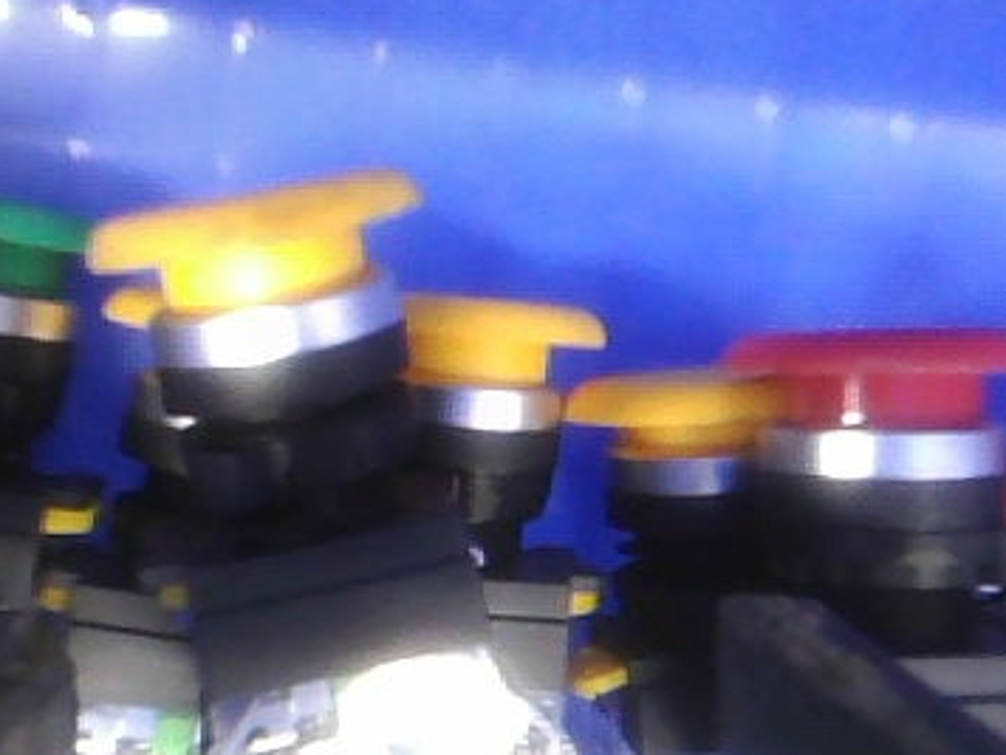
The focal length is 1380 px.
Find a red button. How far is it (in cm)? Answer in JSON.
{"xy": [854, 377], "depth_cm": 16.2}
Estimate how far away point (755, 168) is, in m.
0.220
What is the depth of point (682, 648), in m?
0.188
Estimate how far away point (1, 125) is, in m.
0.209
